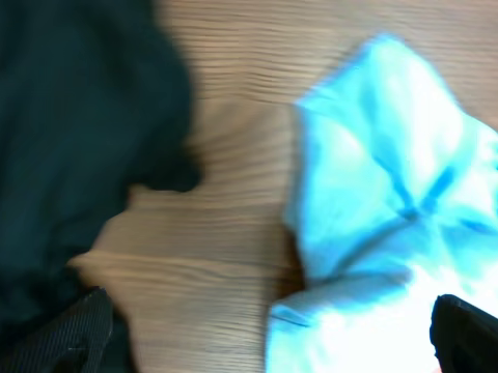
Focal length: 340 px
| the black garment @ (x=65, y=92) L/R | left |
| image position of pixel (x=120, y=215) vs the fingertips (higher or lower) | higher |
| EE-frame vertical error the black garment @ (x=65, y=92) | up: 32 mm |
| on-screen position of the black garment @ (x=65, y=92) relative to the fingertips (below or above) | above |
